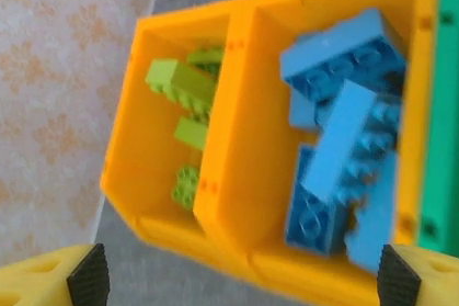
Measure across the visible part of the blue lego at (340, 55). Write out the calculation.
Physical span ≈ 6.9 cm
Edge pixels: (281, 60), (400, 51)
Span in the image = √((400 - 281)² + (60 - 51)²) = 119 px
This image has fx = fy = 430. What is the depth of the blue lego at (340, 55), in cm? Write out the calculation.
Depth = focal length · physical span / span in the image = 430 · 6.9 / 119 = 24.9 cm
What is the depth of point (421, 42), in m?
0.191
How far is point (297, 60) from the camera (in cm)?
25.1
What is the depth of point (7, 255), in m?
0.472
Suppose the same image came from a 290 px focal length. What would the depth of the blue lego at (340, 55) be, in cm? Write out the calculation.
Depth = focal length · physical span / span in the image = 290 · 6.9 / 119 = 16.8 cm
